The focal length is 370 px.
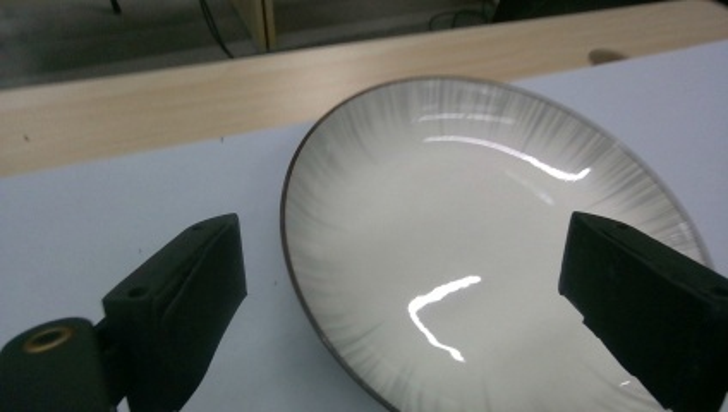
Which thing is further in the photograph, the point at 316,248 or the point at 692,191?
the point at 692,191

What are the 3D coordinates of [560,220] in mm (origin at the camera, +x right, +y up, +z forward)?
(103, -8, 195)

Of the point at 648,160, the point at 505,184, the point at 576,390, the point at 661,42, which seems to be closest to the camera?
the point at 576,390

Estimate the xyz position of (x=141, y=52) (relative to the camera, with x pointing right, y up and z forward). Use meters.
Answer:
(-0.781, 0.540, 1.296)

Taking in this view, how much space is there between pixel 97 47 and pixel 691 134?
1.627 meters

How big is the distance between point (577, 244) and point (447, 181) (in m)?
0.116

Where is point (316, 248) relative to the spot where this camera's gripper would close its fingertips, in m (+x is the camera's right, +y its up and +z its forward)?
(-0.029, -0.010, 0.042)

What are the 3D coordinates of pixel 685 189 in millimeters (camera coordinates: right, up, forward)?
(194, 10, 223)

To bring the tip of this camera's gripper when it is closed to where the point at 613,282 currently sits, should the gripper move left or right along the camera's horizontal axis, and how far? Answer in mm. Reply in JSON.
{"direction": "right", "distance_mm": 42}

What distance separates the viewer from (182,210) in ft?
0.578

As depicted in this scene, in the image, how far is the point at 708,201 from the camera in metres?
0.220

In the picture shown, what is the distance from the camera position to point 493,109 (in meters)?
0.213

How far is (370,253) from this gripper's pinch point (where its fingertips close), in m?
0.055

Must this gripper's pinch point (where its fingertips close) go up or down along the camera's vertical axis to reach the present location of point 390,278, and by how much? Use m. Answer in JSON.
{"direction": "down", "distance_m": 0.024}

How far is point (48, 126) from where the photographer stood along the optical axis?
0.225 meters

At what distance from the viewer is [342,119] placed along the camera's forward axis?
0.185 metres

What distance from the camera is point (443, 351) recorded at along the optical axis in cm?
14.6

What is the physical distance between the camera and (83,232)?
0.537ft

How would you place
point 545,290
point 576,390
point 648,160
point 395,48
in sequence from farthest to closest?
point 395,48
point 648,160
point 545,290
point 576,390

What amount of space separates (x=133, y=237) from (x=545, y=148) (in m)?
0.216

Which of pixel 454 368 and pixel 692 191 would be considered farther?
pixel 692 191

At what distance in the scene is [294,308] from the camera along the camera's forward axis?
15.6 cm

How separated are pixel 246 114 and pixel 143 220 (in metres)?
0.109

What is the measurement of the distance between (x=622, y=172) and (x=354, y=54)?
21.1 cm

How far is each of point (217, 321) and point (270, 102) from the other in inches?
8.29

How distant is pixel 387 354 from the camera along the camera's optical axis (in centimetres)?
13.8

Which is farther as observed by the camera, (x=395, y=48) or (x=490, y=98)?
(x=395, y=48)
